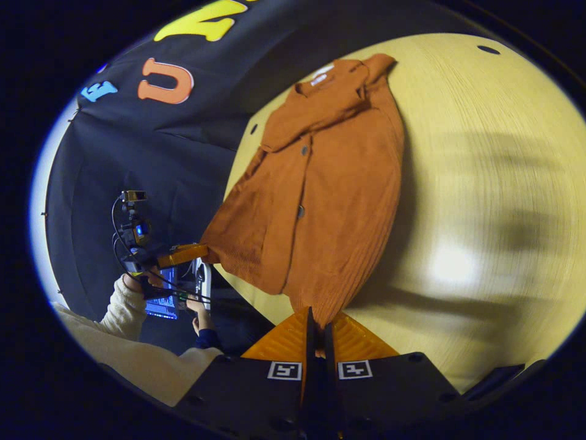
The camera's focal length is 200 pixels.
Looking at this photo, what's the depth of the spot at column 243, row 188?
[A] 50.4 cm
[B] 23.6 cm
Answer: A
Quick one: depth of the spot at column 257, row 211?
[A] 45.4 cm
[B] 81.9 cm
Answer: A
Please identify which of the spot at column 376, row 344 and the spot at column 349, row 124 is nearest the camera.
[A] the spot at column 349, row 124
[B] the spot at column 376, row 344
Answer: B
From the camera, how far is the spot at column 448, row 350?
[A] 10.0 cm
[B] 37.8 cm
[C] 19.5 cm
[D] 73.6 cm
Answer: A
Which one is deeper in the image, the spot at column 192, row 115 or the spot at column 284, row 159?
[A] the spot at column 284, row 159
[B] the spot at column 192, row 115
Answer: B
